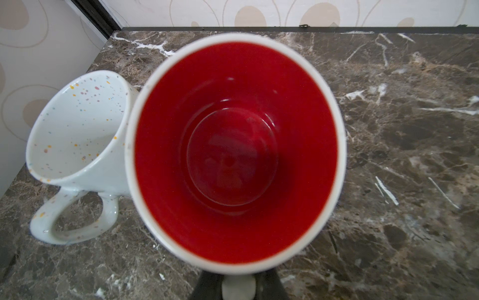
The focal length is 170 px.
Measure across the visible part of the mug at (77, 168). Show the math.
Actual size ~ 12.7 cm
Endpoints: (72, 243), (85, 74)
Size in the image = sqrt((85 - 72)**2 + (243 - 74)**2) = 169 px
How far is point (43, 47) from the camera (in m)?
0.302
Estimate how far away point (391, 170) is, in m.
0.157
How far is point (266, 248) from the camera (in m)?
0.067
